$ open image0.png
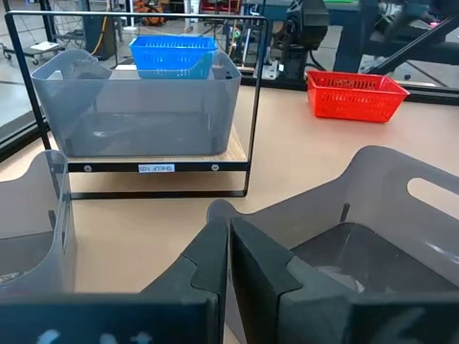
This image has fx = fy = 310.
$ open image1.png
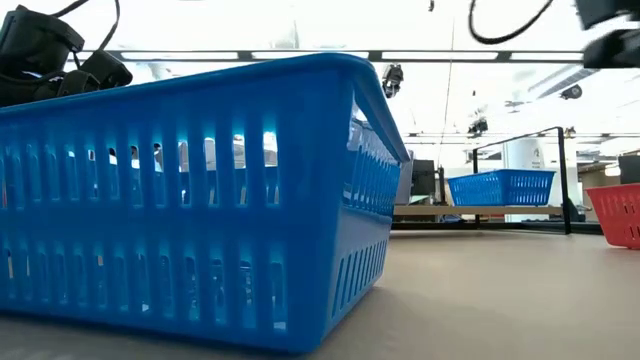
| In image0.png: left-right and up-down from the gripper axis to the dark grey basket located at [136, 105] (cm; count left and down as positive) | 7.0, -1.8 |
